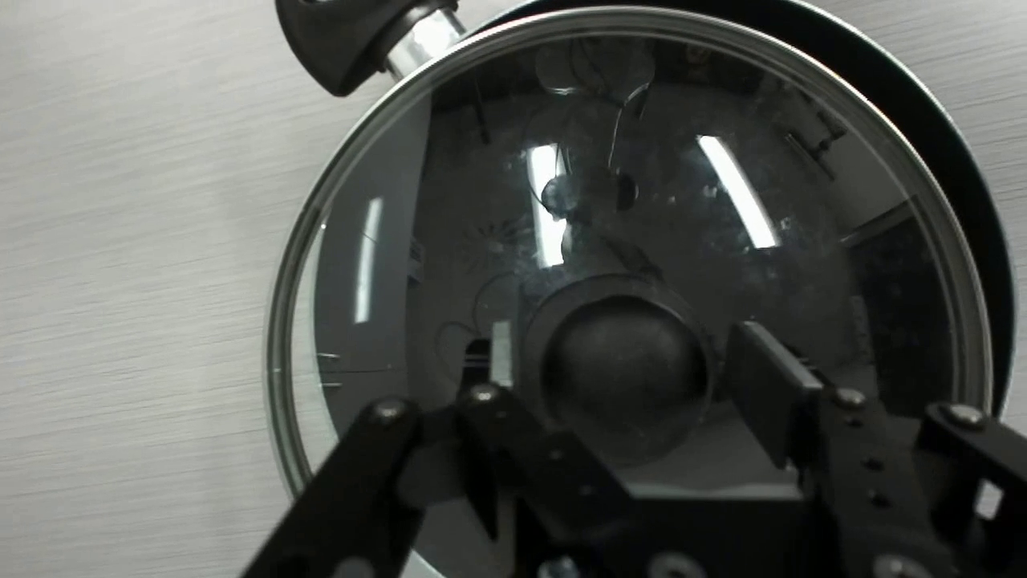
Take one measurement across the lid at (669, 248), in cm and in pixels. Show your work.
Actual size ≈ 23.7 cm
Edges: (287, 248), (966, 249)
Size in the image = √((966 − 287)² + (249 − 248)²) = 679 px
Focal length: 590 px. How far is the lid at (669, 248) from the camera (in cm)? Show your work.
Depth = focal length × actual size / size in the image = 590 × 23.7 / 679 = 20.6 cm
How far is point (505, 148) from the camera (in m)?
0.215
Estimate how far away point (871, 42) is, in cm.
19.4
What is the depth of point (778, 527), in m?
0.090
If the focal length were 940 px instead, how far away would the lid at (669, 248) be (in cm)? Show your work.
Depth = focal length × actual size / size in the image = 940 × 23.7 / 679 = 32.8 cm
